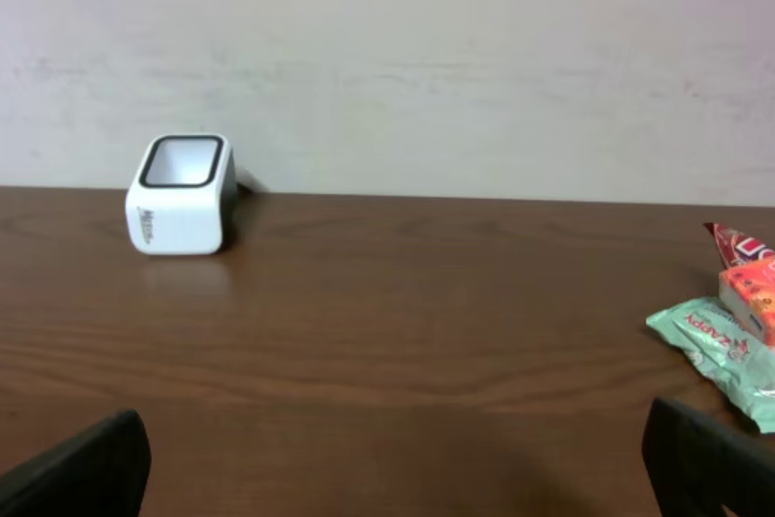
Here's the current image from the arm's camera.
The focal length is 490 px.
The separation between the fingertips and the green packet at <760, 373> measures thirteen inches.
